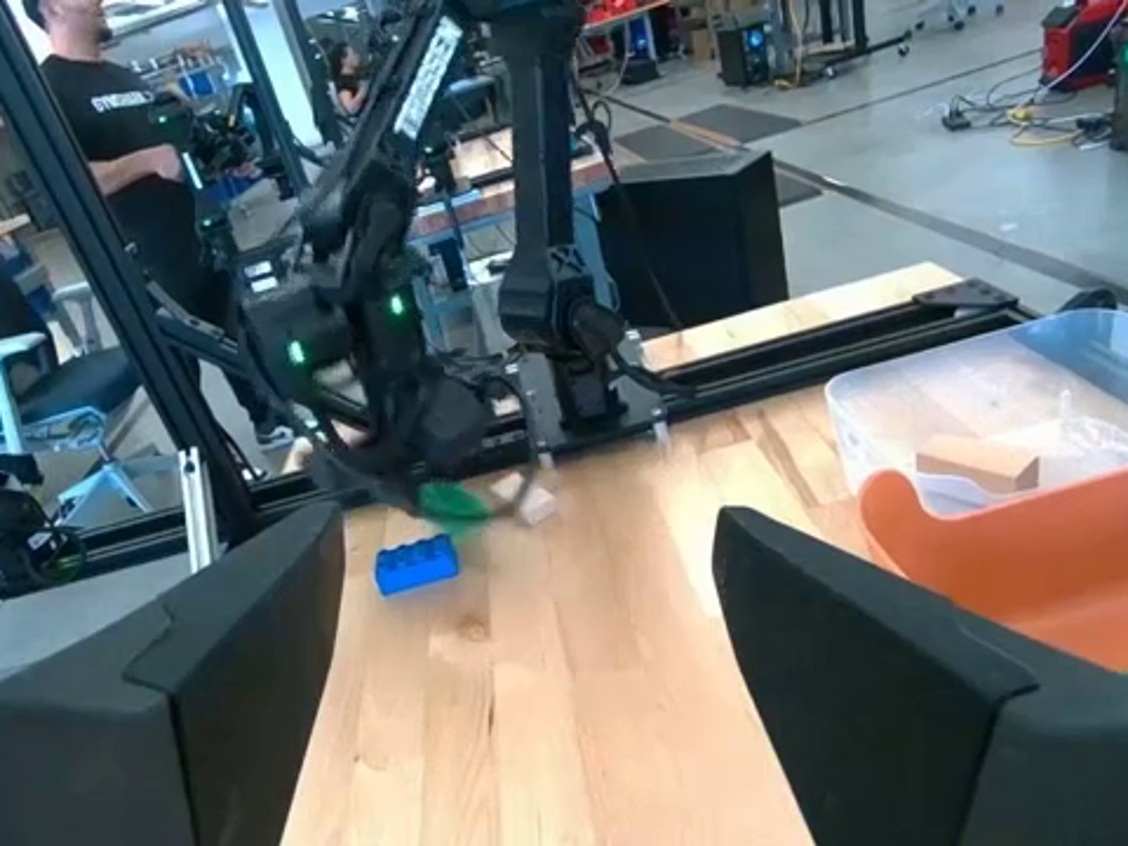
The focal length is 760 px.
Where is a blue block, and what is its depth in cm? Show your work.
Pixel: (414, 565)
Edge pixels: (373, 575), (457, 553)
Size in pixels = sqrt((457 - 373)^2 + (575 - 553)^2) = 87 px
Real size: about 6.9 cm
Distance = focal length * real size / size in pixels = 760 * 6.9 / 87 = 60.3 cm
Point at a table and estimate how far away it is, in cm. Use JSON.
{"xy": [628, 565], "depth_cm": 54.7}
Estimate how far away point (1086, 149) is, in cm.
311.5
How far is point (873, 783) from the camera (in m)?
0.07
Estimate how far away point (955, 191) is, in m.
3.14
